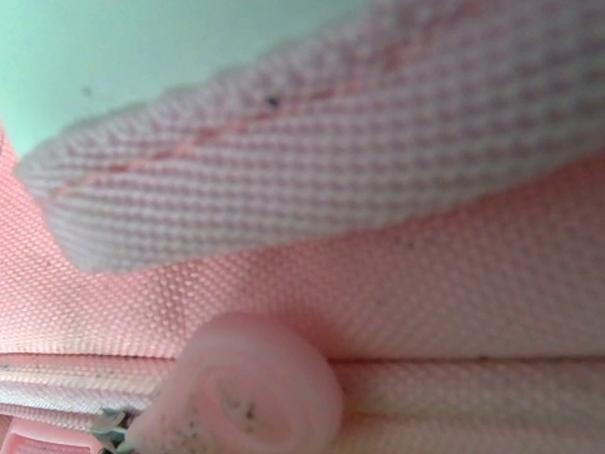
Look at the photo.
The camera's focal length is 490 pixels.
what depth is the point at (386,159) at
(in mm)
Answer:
Roughly 51 millimetres from the viewpoint.
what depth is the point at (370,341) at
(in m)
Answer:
That's 0.060 metres.
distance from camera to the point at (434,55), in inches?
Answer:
Roughly 1.9 inches from the viewpoint.
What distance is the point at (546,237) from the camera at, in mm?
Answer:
53 millimetres from the camera.
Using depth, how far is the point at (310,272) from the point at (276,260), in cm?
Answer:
roughly 0.5 centimetres
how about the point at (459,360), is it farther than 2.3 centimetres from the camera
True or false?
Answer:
True
